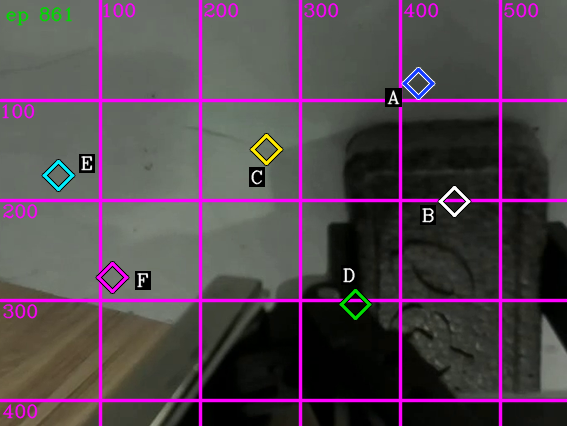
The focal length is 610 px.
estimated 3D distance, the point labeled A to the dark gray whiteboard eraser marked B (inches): 1.6
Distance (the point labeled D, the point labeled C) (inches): 2.9
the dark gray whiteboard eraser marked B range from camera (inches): 5.5
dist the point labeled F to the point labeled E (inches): 1.5
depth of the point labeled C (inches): 7.1
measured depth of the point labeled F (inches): 8.3
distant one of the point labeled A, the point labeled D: point labeled A
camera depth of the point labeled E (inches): 8.0
